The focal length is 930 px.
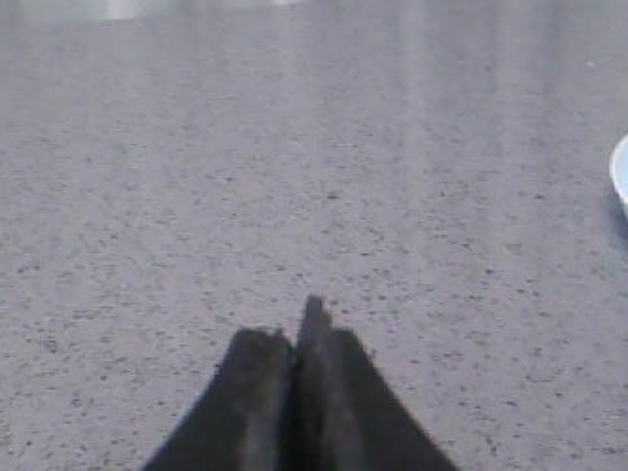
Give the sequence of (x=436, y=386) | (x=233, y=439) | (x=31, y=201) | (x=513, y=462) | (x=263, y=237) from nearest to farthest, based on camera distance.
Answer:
(x=233, y=439) → (x=513, y=462) → (x=436, y=386) → (x=263, y=237) → (x=31, y=201)

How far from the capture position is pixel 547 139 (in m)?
0.49

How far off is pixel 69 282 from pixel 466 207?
0.18 metres

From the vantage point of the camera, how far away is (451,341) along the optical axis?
0.35 m

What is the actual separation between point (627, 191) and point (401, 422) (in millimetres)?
342

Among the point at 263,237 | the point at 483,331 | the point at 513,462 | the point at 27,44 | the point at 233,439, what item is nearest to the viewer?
the point at 233,439

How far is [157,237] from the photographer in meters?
0.42

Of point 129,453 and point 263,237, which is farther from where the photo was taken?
point 263,237

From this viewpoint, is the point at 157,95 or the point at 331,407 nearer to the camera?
the point at 331,407

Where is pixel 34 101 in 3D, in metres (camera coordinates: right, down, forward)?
(-0.175, -0.084, 0.577)

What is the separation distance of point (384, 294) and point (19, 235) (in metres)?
0.17

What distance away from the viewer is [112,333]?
358 millimetres

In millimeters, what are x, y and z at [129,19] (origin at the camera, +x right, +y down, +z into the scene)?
(-146, -170, 722)

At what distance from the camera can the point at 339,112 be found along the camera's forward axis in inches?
21.22

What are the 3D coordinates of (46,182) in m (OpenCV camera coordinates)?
(-0.138, -0.027, 0.476)

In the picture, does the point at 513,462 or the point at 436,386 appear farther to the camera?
the point at 436,386

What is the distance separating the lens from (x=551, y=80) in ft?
1.87

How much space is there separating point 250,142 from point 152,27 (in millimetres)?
244

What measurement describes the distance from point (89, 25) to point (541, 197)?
0.42 meters

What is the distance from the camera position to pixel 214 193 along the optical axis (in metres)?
0.46

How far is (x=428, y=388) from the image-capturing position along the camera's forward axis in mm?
323

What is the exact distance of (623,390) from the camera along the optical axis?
318 millimetres

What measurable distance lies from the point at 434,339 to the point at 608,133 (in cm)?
20.9
